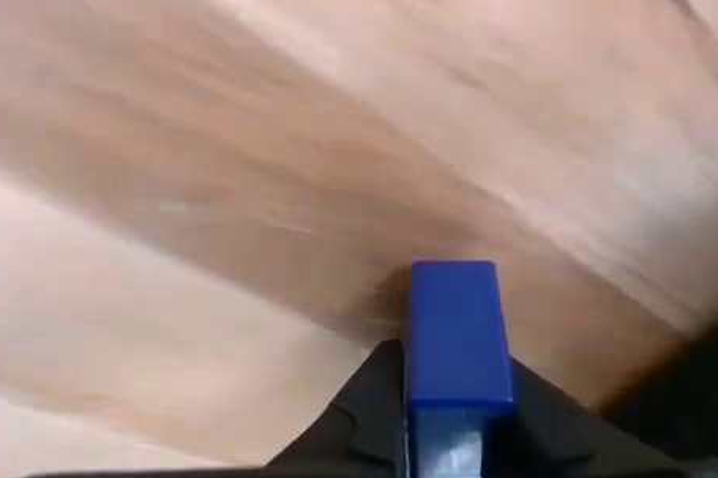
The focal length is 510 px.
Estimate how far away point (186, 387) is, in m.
0.113
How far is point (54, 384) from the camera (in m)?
0.109
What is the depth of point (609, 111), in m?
0.084
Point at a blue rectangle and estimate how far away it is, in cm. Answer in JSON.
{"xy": [458, 351], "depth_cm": 7.6}
